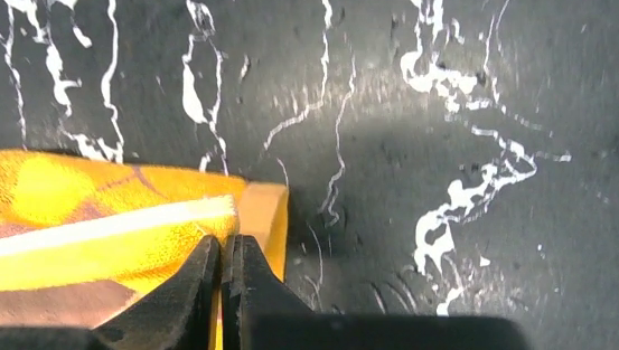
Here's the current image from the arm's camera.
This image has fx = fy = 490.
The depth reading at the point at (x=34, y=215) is 212 mm.
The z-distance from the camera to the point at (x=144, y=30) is 222 mm.
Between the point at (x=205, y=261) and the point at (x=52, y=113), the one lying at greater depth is the point at (x=52, y=113).
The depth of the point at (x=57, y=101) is 230 mm.
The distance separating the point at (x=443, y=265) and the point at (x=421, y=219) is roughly 22 mm.
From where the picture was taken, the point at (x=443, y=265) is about 216 mm away.
